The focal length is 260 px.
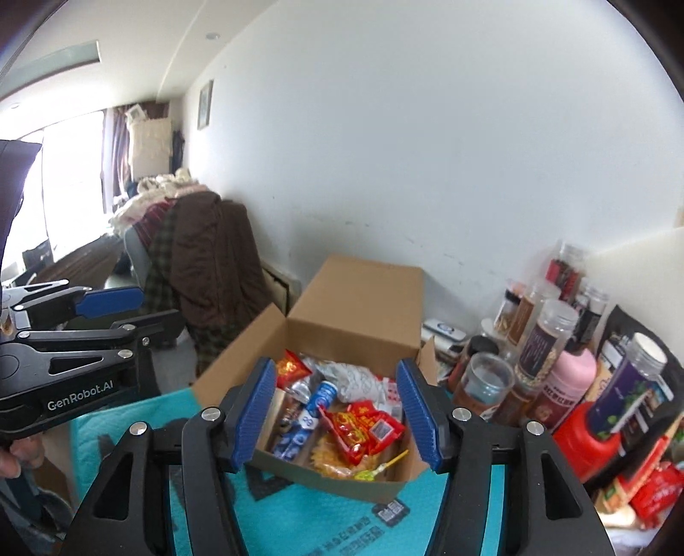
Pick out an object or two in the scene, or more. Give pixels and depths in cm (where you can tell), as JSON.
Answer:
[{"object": "red container", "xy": [586, 432]}, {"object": "pink bottle", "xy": [568, 380]}, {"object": "blue tube", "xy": [318, 397], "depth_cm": 33.5}, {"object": "white patterned bag", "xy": [354, 378], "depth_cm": 36.5}]

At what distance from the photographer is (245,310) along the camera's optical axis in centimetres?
89.8

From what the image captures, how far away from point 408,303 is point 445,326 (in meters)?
0.126

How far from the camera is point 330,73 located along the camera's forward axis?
1.945 feet

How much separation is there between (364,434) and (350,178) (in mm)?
614

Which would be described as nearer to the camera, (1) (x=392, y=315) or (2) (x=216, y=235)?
(1) (x=392, y=315)

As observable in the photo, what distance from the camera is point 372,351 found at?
0.424 m

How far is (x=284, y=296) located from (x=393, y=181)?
0.645 metres

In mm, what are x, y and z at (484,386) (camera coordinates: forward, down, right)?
(306, 130, 202)

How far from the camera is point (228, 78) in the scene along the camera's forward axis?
1071mm

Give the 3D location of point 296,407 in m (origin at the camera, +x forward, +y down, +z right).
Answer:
(0.336, 0.160, -0.056)

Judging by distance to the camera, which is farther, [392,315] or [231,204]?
[231,204]

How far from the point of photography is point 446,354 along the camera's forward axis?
490mm

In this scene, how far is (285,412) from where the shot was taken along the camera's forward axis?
1.079 ft

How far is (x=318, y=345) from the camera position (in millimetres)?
448

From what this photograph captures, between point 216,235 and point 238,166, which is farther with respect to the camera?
point 238,166

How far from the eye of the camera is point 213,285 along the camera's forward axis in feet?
2.599

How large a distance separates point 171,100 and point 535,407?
3669 mm
